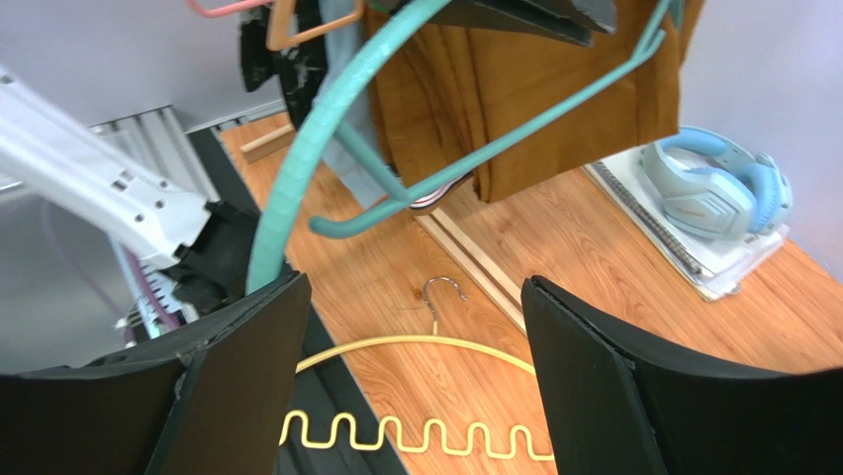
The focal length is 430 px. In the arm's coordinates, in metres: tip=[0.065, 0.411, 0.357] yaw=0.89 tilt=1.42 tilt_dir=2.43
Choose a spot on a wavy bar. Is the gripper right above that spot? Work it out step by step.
Wavy bar: at (414, 449)
Going straight down, the gripper lands at: (364, 420)
Error right in the image ≈ 0.052 m
Error up in the image ≈ -0.027 m
Image right, in the arm's axes = (cos(yaw), sin(yaw)) = (cos(0.89), sin(0.89)) = (0.629, 0.777)
Image up, in the arm's axes = (-sin(yaw), cos(yaw)) = (-0.777, 0.629)
Move = error right × image right + error up × image up = 0.052 × (0.629, 0.777) + (-0.027) × (-0.777, 0.629) = (0.054, 0.023) m
Target = tip + move = (0.065, 0.411) + (0.054, 0.023) = (0.119, 0.434) m
Length of the move = √(0.054² + 0.023²) = 0.059 m
Lined up (within 0.02 m)? 0.059 ≥ 0.02, so no
